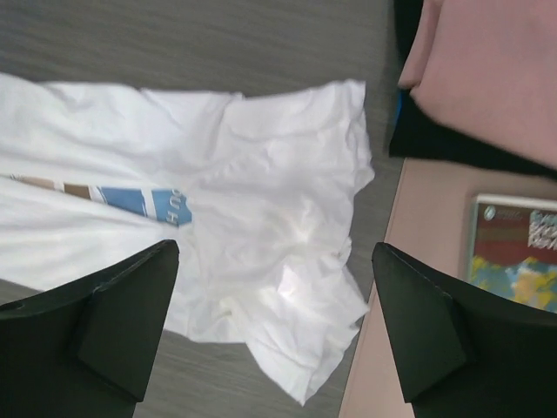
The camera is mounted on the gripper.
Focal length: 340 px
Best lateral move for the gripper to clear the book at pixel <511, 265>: left.
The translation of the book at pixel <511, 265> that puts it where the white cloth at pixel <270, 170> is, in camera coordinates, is 21.2 cm left, 8.6 cm up and 3.3 cm forward.
